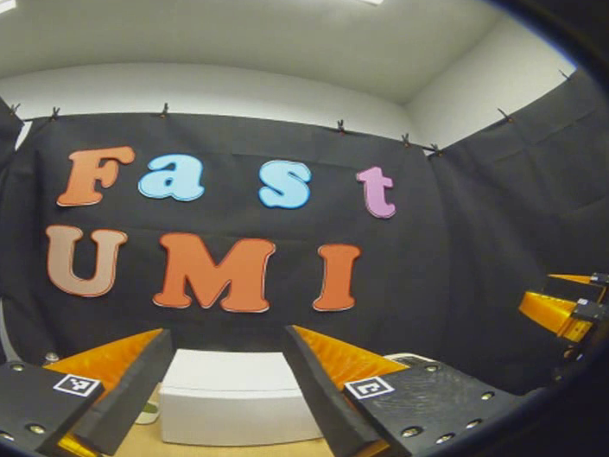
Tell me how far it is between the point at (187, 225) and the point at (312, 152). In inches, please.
About 22.0 inches
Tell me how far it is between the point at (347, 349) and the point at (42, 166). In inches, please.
About 47.7 inches
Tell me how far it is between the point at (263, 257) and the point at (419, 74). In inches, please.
About 90.1 inches
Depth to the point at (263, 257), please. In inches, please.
About 34.0 inches
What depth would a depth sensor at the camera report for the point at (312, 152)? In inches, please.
About 40.4 inches
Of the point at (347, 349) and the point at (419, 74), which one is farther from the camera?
The point at (419, 74)
